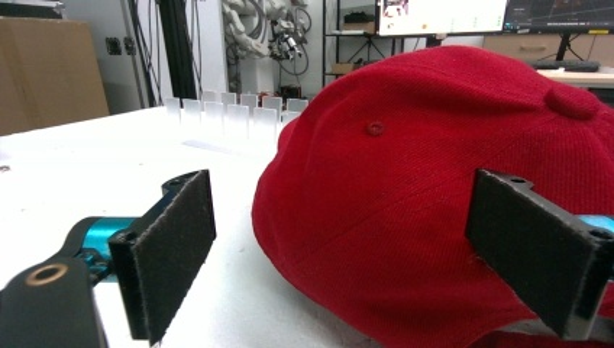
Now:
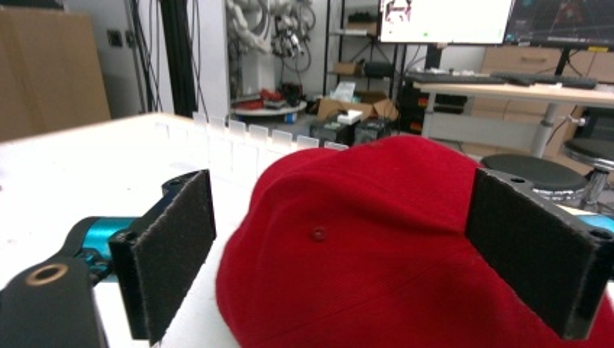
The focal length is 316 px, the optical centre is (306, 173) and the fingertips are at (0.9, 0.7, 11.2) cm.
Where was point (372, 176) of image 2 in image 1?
[430, 64]
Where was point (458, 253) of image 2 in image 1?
[543, 125]
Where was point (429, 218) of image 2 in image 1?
[498, 98]
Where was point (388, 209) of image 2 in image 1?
[451, 93]
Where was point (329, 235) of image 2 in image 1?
[387, 128]
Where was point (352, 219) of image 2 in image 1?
[409, 110]
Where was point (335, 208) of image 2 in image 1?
[388, 101]
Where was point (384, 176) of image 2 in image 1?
[442, 64]
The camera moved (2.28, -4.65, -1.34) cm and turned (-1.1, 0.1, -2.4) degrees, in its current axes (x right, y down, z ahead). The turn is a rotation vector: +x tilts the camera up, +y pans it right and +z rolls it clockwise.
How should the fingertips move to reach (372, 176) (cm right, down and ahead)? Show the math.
Same point in image 1: (430, 64)
Lens distortion: small
With the camera's turn undone = (430, 64) rotated by (1.1, -0.1, 2.4) degrees = (435, 63)
Disparity in y = 63 - 176 = -113 px
Pixels from centre = 63 - 173 = -110 px
Depth = (focal length * move down - pixels from centre * move ahead) / disparity = (316 * (-4.65) - (-110) * (-1.34)) / (-113) = (-1469.4 - 147.4) / (-113) = -1616.8 / (-113) = 14.3 cm
Right of the camera = (x - centre x) * depth / focal length = (372 - 306) * 14.3 / 316 = 3.0 cm
Down from the camera = (y - centre y) * depth / focal length = (176 - 173) * 14.3 / 316 = 0.1 cm
From the fingertips = (right, down, depth) - fingertips = (3.0, 0.1, 14.3) - (0.9, 0.7, 11.2) = (2.1, -0.6, 3.1) cm
Is that point where the fingertips would close? no
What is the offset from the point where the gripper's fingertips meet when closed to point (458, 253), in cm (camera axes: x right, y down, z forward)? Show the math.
Same point in image 1: (543, 125)
Lens distortion: small
With the camera's turn undone = (543, 125) rotated by (1.1, -0.1, 2.4) degrees = (545, 129)
Disparity in y = 129 - 253 = -124 px
Pixels from centre = 129 - 173 = -44 px
Depth = (focal length * move down - pixels from centre * move ahead) / disparity = (316 * (-4.65) - (-44) * (-1.34)) / (-124) = (-1469.4 - 58.96) / (-124) = -1528.36 / (-124) = 12.3 cm
Right of the camera = (x - centre x) * depth / focal length = (458 - 306) * 12.3 / 316 = 5.9 cm
Down from the camera = (y - centre y) * depth / focal length = (253 - 173) * 12.3 / 316 = 3.1 cm
From the fingertips = (right, down, depth) - fingertips = (5.9, 3.1, 12.3) - (0.9, 0.7, 11.2) = (5.0, 2.4, 1.1) cm
Is that point where the fingertips would close? no
